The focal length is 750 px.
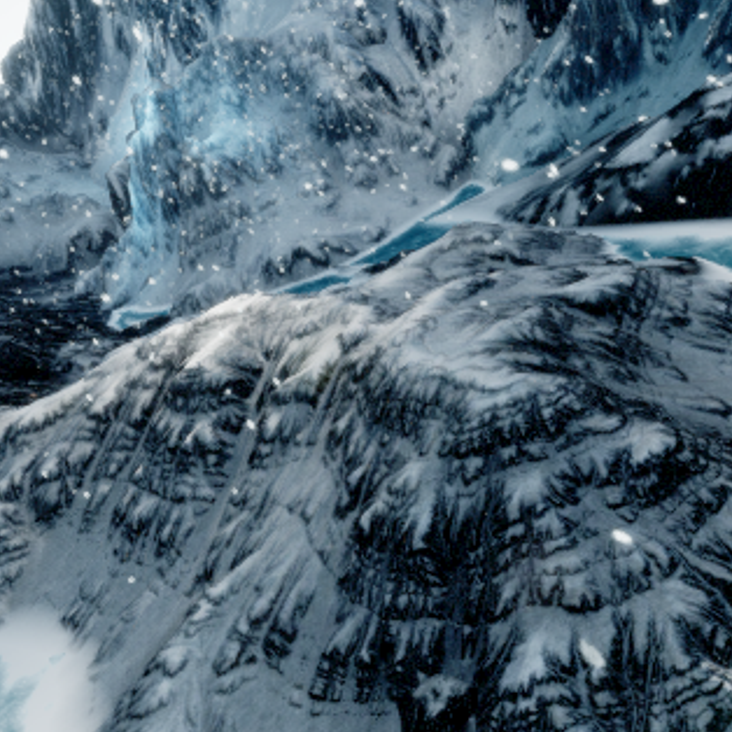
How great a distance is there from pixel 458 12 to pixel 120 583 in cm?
1669

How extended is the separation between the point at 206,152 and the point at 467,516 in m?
14.9

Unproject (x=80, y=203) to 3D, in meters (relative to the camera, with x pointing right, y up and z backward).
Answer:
(-10.29, 5.70, -28.84)

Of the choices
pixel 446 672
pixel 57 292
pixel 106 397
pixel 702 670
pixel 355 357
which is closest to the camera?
pixel 702 670

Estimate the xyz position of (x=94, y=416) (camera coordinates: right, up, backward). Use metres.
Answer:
(-3.22, -0.65, -9.14)

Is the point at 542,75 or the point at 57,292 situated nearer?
the point at 542,75

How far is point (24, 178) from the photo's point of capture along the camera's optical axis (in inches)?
1276

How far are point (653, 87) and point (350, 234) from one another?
261 inches

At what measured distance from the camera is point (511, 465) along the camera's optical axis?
446 cm

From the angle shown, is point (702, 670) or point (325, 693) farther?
point (325, 693)

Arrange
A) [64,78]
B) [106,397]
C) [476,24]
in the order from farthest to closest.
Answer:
[64,78] → [476,24] → [106,397]

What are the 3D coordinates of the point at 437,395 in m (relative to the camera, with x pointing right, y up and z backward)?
(0.51, -0.22, -5.20)

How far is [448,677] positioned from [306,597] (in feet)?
4.45

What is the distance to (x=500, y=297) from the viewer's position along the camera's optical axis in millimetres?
6858

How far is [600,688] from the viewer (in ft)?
11.5

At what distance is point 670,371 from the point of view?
18.2 ft

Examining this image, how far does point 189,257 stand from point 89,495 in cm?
1009

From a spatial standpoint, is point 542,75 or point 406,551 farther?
point 542,75

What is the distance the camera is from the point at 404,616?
4366mm

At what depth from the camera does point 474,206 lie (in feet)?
50.1

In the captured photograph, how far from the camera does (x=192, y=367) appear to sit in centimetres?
794

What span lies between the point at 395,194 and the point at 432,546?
13.8 meters

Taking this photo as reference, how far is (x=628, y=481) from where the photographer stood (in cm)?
414
